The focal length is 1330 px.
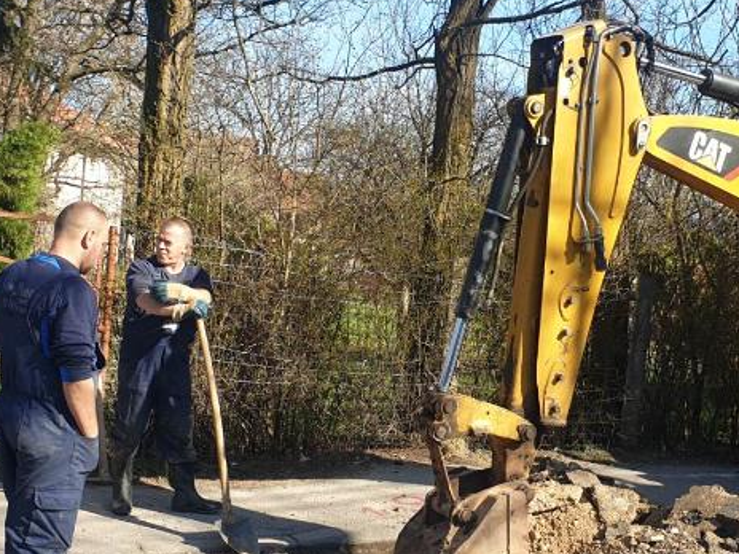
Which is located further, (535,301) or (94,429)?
(535,301)

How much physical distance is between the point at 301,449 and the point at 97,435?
4.44m

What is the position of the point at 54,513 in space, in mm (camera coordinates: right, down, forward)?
(-1185, 898, 5151)

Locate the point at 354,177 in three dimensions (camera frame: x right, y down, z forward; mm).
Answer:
(-107, -747, 10025)

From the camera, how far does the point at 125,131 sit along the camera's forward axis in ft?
48.7

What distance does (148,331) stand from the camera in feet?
25.3

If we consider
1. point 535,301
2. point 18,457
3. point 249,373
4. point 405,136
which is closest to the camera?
point 18,457

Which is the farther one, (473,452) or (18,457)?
(473,452)

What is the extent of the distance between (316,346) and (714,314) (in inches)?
138

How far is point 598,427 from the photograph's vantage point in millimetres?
10717

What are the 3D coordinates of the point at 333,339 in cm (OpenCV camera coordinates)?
(-25, 45, 948)

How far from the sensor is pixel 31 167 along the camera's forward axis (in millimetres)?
16261

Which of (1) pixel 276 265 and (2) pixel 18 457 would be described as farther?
(1) pixel 276 265

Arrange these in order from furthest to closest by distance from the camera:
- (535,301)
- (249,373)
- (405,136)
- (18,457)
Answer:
(405,136) > (249,373) > (535,301) > (18,457)

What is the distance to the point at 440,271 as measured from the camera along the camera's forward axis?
32.5 feet

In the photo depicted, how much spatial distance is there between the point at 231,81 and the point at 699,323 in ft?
15.9

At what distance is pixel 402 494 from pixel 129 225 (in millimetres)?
2656

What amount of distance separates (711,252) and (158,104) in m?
4.62

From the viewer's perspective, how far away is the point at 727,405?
10.9 meters

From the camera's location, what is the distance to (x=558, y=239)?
6.42 metres

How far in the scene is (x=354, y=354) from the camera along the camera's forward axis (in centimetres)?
955

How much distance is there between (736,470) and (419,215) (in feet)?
10.3

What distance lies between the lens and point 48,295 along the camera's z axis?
5079mm
